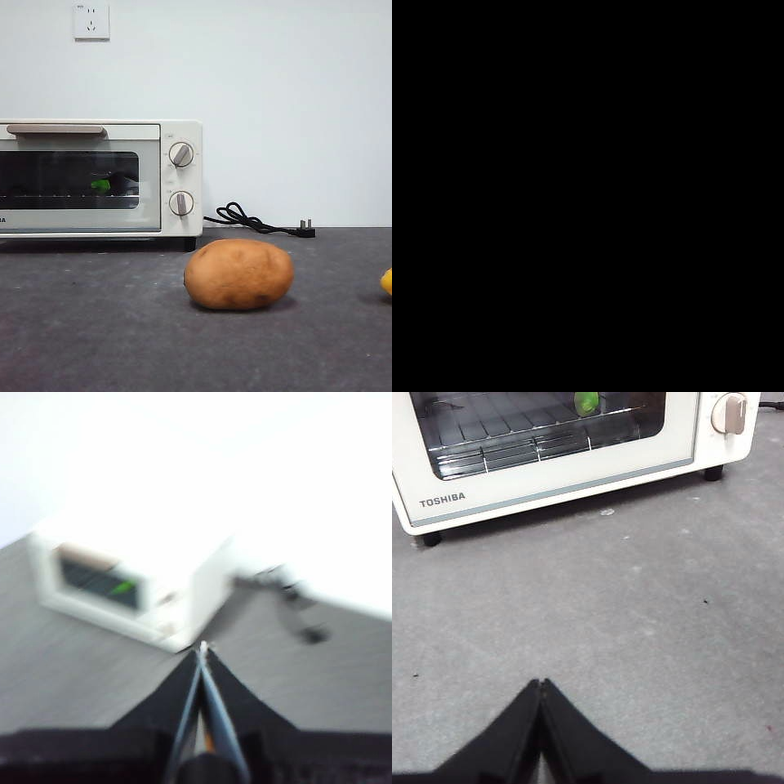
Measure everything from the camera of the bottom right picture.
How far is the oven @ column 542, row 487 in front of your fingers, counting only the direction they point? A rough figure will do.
31 cm.
